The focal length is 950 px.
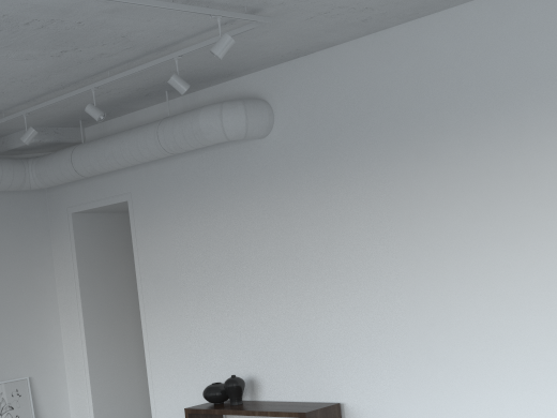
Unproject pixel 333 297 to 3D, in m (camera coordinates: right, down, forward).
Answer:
(0.41, 0.66, 7.07)

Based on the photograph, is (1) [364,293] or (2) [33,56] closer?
(2) [33,56]

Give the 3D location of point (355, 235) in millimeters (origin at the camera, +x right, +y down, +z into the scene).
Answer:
(556, 192, 6901)

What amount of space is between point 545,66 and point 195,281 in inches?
143

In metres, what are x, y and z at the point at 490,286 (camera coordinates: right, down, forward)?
(1.37, 0.50, 6.13)

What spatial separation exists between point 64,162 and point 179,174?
3.90 ft

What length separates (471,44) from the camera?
20.2 ft

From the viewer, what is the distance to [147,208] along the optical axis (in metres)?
8.59

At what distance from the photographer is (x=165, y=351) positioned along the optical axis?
849 centimetres

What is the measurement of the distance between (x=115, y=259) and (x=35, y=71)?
3.44 m

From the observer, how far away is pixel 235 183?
7.77m

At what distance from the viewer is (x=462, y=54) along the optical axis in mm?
6217

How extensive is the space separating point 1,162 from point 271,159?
2937 mm

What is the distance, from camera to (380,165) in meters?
6.72

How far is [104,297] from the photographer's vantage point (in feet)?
31.5

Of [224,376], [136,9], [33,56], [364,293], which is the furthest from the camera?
[224,376]

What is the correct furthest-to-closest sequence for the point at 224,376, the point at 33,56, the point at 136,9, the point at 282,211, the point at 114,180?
the point at 114,180, the point at 224,376, the point at 282,211, the point at 33,56, the point at 136,9

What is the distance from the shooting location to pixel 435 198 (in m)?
6.40

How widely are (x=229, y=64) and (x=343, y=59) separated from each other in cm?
88

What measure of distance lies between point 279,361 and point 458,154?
7.61 feet

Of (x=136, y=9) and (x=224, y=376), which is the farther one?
(x=224, y=376)

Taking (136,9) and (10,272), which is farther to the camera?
(10,272)

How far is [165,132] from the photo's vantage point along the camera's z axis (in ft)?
25.2
